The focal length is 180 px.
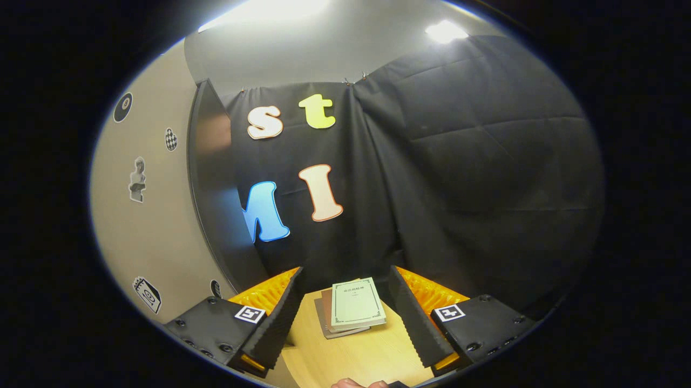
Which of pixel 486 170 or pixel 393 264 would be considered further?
pixel 393 264

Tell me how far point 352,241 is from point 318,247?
181mm

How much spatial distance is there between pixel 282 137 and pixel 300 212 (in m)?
0.453

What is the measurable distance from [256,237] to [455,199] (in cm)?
89.5

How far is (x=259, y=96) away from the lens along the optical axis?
0.729m

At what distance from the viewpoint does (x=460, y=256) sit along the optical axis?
1.956 feet

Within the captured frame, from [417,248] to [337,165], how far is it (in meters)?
0.622

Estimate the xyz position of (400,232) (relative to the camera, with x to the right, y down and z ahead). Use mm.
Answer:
(265, 191, 801)

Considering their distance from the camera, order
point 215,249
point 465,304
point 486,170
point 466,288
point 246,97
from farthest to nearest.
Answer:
point 246,97 → point 466,288 → point 486,170 → point 215,249 → point 465,304

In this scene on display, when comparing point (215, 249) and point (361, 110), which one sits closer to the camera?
point (215, 249)

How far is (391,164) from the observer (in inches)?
31.95

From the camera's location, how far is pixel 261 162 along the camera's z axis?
0.744 meters

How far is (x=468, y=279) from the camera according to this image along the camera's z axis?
0.553 metres

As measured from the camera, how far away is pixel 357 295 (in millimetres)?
519

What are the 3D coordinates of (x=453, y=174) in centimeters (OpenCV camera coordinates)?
(42.0, -10.4, 58.1)

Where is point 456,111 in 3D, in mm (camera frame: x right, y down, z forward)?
(428, -384, 495)

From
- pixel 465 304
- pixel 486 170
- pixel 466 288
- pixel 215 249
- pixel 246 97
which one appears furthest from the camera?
pixel 246 97

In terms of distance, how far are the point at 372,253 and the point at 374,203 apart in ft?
1.028

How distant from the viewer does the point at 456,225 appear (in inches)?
23.93

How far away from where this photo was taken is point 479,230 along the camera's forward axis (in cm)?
52.1

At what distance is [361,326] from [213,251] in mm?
465

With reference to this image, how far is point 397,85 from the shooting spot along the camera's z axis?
684 mm

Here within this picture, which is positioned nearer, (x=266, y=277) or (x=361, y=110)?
(x=266, y=277)
